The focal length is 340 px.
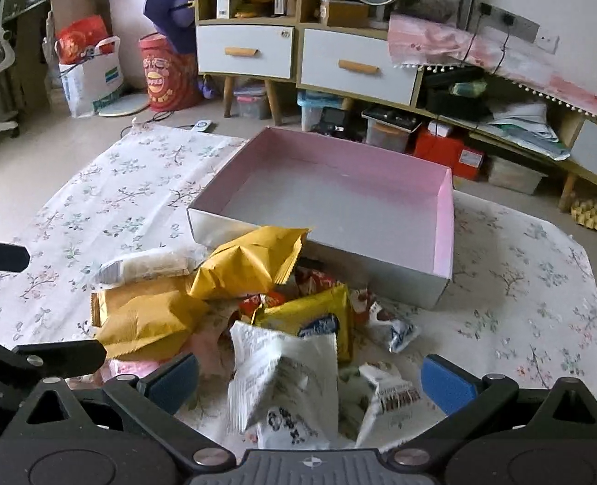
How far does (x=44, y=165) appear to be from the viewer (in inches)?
43.87

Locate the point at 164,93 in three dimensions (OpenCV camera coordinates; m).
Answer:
(-0.559, -0.633, 1.269)

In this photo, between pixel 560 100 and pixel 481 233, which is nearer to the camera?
pixel 481 233

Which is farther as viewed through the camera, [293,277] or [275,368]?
[293,277]

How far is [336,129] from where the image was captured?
39.53 inches

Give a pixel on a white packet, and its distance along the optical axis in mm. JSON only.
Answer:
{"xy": [285, 373], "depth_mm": 179}

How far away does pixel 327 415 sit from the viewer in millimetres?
184

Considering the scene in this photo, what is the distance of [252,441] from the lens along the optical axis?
20.8 cm

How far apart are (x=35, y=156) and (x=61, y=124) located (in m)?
0.29

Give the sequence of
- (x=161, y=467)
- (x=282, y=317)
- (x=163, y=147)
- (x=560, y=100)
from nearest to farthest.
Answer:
(x=161, y=467)
(x=282, y=317)
(x=163, y=147)
(x=560, y=100)

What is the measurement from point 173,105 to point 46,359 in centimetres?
141.6

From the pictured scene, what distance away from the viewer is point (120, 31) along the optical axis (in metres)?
1.33

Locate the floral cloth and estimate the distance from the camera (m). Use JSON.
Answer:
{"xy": [520, 299], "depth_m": 0.309}

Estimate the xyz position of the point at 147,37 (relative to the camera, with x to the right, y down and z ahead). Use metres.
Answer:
(-0.644, -0.889, 1.174)

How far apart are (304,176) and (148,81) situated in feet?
4.01

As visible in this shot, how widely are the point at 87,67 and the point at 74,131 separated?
12.04 inches

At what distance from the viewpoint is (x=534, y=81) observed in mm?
747

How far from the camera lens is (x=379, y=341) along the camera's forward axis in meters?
0.27

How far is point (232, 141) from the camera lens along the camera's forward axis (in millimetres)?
502
